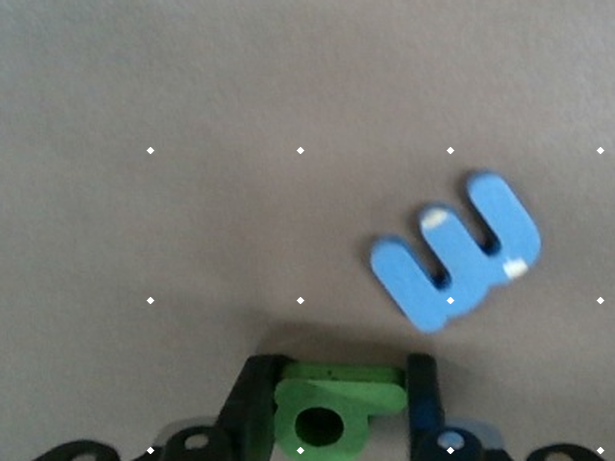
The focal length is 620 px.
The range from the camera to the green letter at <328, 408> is 16.0 centimeters.
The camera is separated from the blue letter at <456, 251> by 13.8 centimeters.
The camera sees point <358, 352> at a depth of 15.6 centimeters.
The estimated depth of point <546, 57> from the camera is 13.2 centimeters.
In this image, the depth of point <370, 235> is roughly 14.8 centimeters.
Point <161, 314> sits 16.0 centimeters from the camera.
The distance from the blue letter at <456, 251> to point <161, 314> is 7.4 centimeters.
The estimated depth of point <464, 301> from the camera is 14.1 centimeters.
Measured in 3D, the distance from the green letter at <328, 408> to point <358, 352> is 1.7 centimeters.
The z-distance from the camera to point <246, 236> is 15.2 centimeters.
